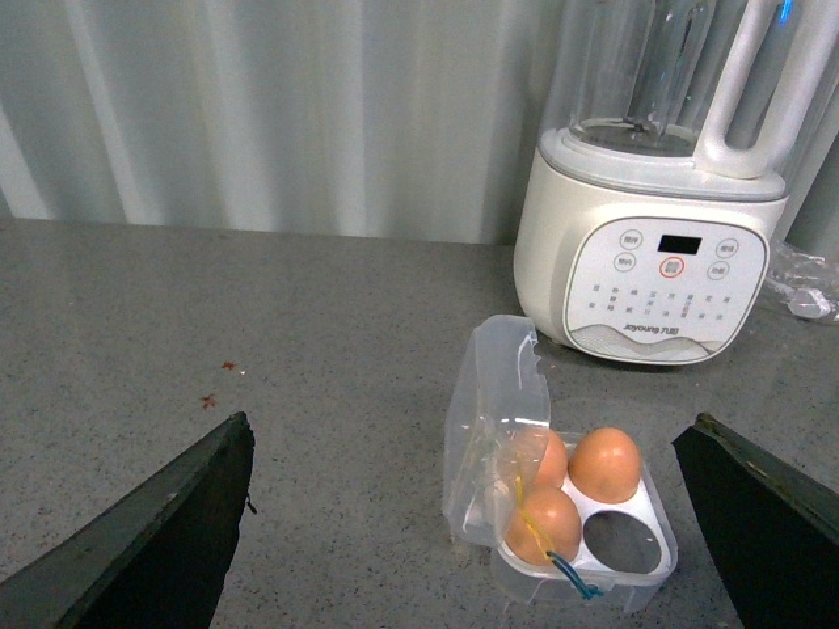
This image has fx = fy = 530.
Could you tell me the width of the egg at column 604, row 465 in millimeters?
Around 40 millimeters
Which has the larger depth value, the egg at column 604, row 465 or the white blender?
The white blender
